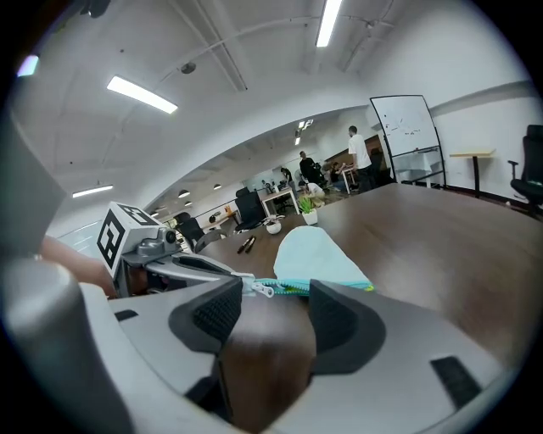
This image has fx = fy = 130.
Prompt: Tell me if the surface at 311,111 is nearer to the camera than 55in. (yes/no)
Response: no

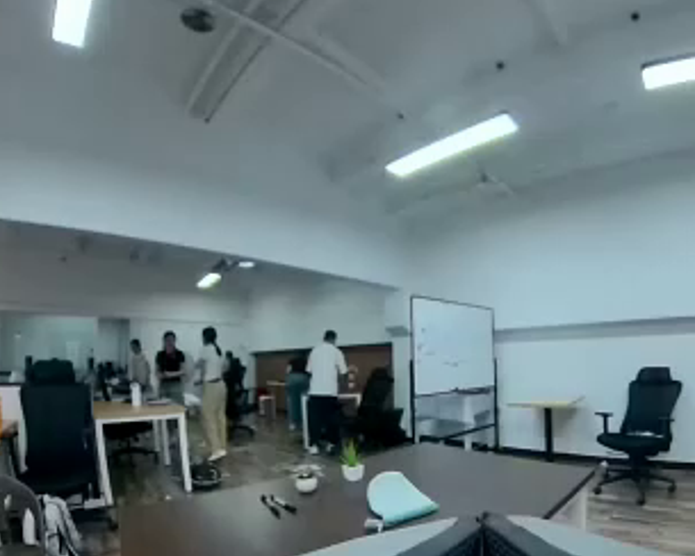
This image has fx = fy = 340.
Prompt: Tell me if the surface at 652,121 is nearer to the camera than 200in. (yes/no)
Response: yes

